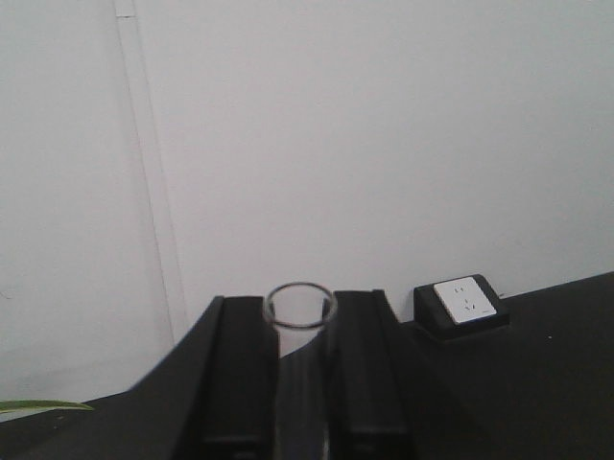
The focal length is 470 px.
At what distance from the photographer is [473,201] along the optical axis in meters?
0.91

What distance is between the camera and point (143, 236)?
73.1cm

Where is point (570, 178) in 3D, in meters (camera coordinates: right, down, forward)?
(0.555, -0.063, 0.965)

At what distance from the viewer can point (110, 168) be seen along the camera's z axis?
696 millimetres

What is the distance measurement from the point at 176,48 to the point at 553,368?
752 mm

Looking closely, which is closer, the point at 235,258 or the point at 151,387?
the point at 151,387

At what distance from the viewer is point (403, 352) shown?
94 mm

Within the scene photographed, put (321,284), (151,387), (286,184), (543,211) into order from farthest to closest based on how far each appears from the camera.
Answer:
(543,211) → (321,284) → (286,184) → (151,387)

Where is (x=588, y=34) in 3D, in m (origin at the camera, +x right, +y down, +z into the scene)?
(0.554, -0.334, 0.901)

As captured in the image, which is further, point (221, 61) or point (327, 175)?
point (327, 175)

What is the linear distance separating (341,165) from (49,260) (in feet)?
1.56

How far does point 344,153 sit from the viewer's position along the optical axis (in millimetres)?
804

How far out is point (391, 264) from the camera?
0.88m

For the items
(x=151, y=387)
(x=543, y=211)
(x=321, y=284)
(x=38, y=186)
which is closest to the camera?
(x=151, y=387)

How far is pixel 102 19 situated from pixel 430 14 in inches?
20.26

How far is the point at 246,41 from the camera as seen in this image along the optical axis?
71.7cm

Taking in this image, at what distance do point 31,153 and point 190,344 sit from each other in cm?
67.0

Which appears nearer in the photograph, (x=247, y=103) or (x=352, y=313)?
(x=352, y=313)

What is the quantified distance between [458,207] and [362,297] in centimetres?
83.8

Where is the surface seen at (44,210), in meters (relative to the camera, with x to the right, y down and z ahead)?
(-0.358, 0.000, 0.681)

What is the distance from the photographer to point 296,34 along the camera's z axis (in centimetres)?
73.7

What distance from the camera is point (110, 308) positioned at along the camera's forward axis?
2.428 feet

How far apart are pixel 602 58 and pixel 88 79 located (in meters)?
0.93
